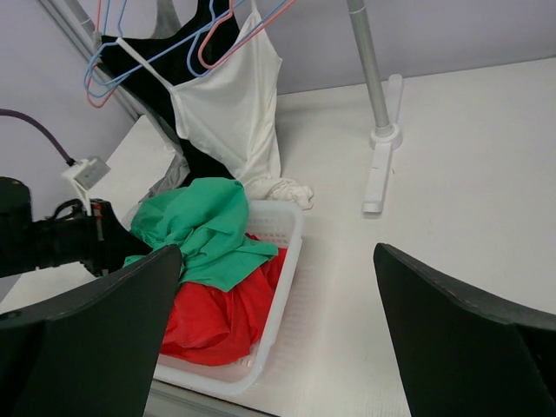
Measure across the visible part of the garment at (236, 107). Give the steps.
Actual size ≈ 19.2 cm
Edge pixels: (189, 139), (276, 82)
Size in the image = √((276 − 189)² + (139 − 82)²) = 104 px
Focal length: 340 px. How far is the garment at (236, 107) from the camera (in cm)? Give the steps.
Distance = focal length × actual size / size in the image = 340 × 19.2 / 104 = 62.8 cm
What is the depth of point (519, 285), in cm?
42.6
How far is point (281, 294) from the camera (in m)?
0.41
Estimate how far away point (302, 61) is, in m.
0.83
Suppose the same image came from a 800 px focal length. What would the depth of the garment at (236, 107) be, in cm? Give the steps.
Distance = focal length × actual size / size in the image = 800 × 19.2 / 104 = 147.7 cm
